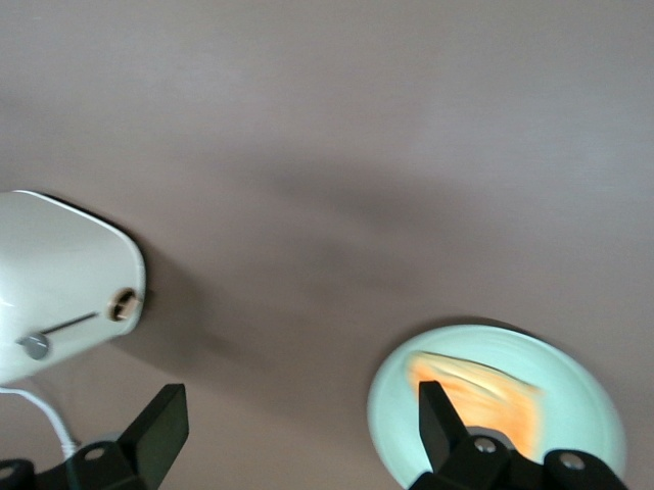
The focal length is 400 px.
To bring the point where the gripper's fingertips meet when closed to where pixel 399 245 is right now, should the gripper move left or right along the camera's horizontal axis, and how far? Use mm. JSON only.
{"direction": "right", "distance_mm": 72}

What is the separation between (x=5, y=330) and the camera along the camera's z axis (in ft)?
1.069

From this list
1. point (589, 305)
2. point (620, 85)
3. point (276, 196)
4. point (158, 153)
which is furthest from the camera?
point (158, 153)

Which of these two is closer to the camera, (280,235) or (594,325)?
(594,325)

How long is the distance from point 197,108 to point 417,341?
0.320 m

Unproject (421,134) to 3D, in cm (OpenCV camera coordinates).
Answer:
(7.8, -9.7, 34.0)

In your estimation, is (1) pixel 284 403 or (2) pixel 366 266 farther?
(1) pixel 284 403

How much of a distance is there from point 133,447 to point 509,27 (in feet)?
1.173

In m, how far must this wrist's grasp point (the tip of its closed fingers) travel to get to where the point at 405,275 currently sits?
0.227

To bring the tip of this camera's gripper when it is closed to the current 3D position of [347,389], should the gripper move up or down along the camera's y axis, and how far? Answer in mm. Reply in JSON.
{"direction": "down", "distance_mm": 96}

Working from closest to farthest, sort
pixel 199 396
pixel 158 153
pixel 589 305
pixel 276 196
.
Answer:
pixel 589 305 < pixel 276 196 < pixel 158 153 < pixel 199 396

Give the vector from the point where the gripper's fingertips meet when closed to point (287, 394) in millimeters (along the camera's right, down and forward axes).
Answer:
(-39, 111, 279)

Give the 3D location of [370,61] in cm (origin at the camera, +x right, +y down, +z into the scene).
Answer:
(3.4, -16.1, 34.3)

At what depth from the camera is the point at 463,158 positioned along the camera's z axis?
33.3cm

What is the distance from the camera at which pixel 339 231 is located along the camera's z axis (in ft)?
1.246

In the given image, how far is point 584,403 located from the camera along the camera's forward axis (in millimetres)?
327

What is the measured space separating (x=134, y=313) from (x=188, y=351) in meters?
0.076

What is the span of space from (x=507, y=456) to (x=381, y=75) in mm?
320

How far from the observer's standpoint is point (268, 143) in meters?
0.388

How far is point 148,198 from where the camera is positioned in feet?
1.464

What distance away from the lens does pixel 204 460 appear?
493 millimetres

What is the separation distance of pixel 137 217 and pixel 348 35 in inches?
12.09

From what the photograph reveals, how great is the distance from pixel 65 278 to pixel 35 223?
93 millimetres

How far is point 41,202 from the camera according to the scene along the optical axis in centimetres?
46.1

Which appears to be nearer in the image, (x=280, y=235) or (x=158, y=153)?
(x=280, y=235)

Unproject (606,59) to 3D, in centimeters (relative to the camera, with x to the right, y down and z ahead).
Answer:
(20.4, -13.8, 28.9)

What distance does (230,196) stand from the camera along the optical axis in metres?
0.412
